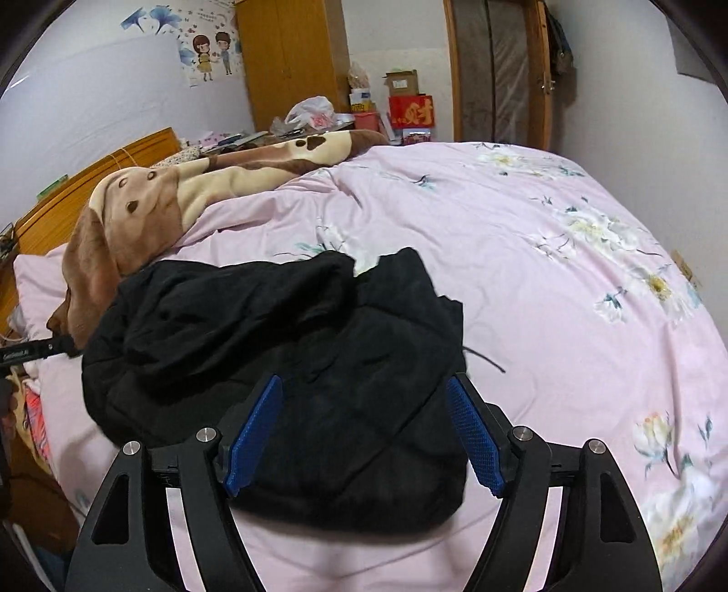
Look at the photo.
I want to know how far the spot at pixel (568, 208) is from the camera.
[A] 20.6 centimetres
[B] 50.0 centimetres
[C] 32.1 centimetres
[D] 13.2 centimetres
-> [B] 50.0 centimetres
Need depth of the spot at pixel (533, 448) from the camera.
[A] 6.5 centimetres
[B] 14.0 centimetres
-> [A] 6.5 centimetres
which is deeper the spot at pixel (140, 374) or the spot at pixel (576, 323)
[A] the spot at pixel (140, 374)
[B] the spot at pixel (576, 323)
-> [B] the spot at pixel (576, 323)
